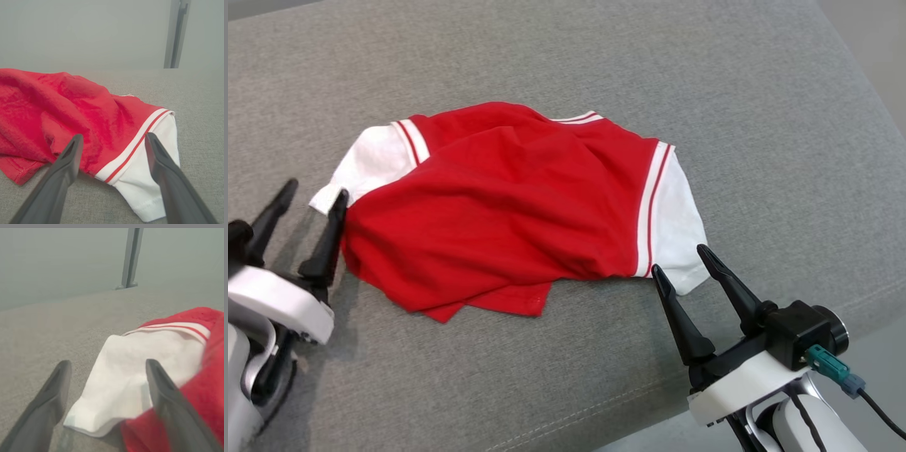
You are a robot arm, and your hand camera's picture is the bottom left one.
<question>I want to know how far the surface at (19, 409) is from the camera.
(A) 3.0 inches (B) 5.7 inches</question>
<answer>B</answer>
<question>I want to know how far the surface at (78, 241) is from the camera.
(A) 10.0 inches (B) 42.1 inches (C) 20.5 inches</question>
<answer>C</answer>
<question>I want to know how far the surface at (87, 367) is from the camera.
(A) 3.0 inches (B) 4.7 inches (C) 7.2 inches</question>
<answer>C</answer>
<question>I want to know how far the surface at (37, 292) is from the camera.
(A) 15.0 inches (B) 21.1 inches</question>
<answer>B</answer>
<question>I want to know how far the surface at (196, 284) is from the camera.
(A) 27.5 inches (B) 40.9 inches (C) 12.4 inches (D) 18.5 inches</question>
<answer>D</answer>
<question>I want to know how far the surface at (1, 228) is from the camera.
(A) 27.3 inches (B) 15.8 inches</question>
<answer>B</answer>
